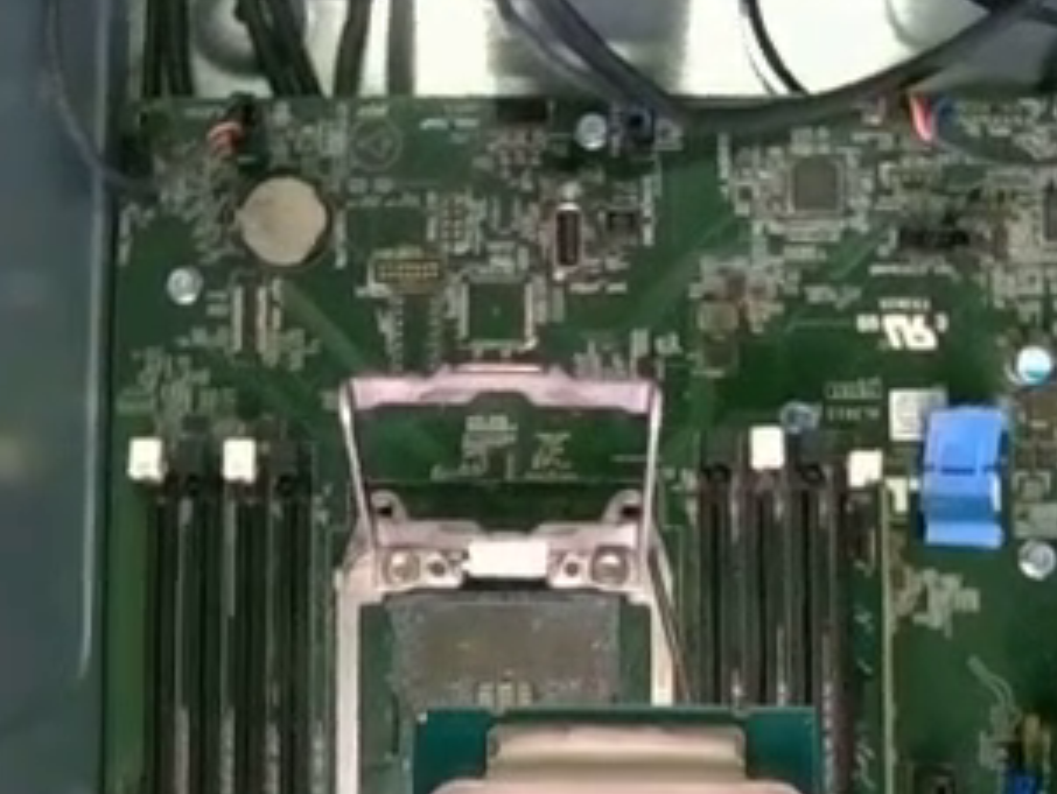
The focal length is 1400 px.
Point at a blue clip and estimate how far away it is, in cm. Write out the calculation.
Position in the image: (964, 449)
Opposite edges: (964, 407), (964, 547)
Span in the image = 547 − 407 = 140 px
True span ≈ 3.1 cm
Depth = focal length × true span ÷ span in the image = 1400 × 3.1 ÷ 140 = 31.0 cm
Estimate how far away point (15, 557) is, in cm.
26.8
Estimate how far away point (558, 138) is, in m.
0.32
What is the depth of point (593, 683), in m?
0.31
